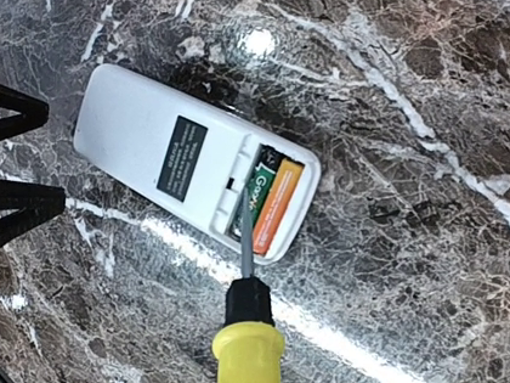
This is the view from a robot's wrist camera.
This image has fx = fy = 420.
The estimated depth of the black rectangular label at (186, 141) from the camera is 18.5 cm.
The estimated depth of the orange battery at (289, 173) from the camera is 17.3 cm.
The estimate for the length of the black rectangular label at (186, 141) is 3.5 cm.
